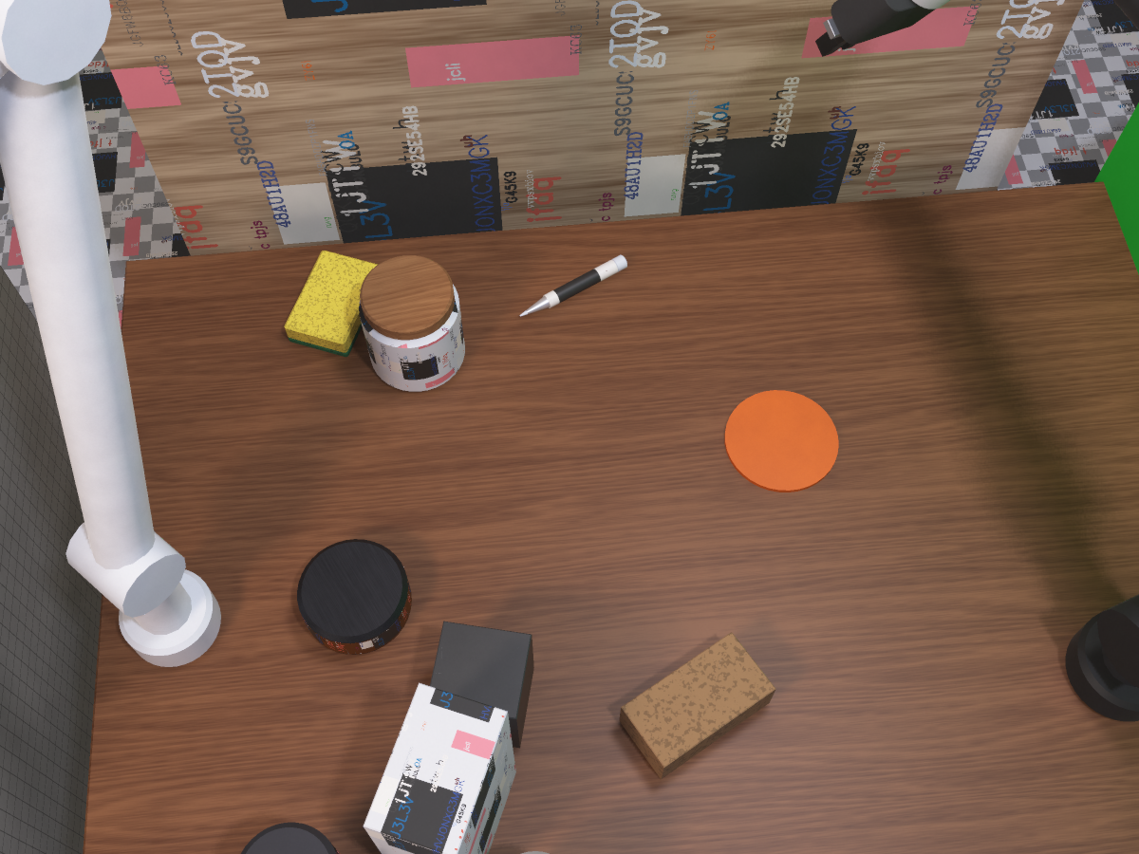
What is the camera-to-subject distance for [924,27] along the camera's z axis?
128.0 cm

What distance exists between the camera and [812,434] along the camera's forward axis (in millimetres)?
1088

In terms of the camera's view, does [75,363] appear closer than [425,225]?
Yes

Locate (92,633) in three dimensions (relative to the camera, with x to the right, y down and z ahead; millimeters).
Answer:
(-495, 214, 1344)

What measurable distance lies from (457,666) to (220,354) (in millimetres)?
389

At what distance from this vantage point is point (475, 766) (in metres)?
0.799

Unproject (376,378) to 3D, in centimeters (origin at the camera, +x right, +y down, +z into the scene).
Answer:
(-16.7, -4.2, 111.8)

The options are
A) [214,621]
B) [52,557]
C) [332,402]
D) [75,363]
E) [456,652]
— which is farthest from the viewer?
[52,557]

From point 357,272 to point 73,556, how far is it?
0.375 meters

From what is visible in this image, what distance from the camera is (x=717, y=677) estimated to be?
95.4cm

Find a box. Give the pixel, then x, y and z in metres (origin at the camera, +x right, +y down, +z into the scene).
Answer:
(696, 705), at (0.092, 0.203, 0.944)

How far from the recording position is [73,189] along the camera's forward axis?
2.032 ft

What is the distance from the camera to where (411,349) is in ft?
3.428

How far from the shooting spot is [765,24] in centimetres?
125.5

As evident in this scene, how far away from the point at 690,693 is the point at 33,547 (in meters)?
0.644

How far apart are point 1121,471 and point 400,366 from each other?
60.6 cm

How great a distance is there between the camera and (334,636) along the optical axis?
38.25 inches

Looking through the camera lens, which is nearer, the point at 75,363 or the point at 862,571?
the point at 75,363
